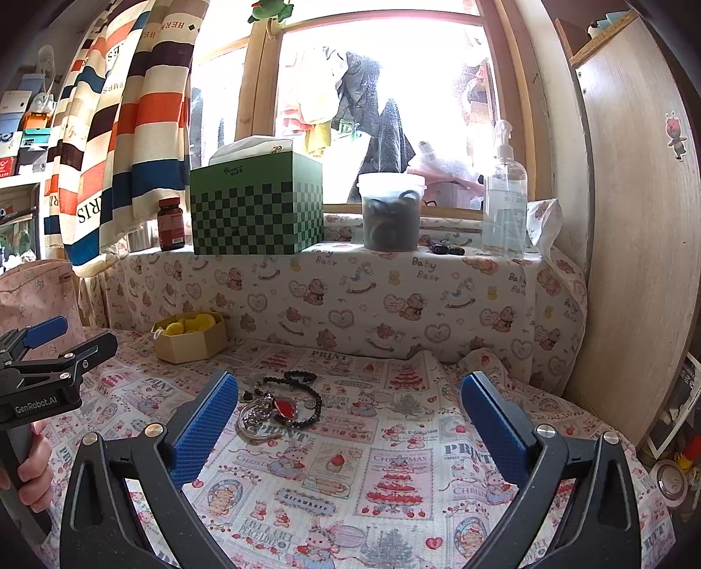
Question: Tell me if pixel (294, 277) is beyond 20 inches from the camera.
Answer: No

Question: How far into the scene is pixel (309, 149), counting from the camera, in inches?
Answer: 28.7

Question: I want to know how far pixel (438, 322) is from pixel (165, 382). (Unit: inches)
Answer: 14.2

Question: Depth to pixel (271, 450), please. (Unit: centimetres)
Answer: 19.5

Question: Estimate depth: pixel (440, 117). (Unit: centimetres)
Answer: 73.6

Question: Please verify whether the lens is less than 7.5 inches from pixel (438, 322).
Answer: No

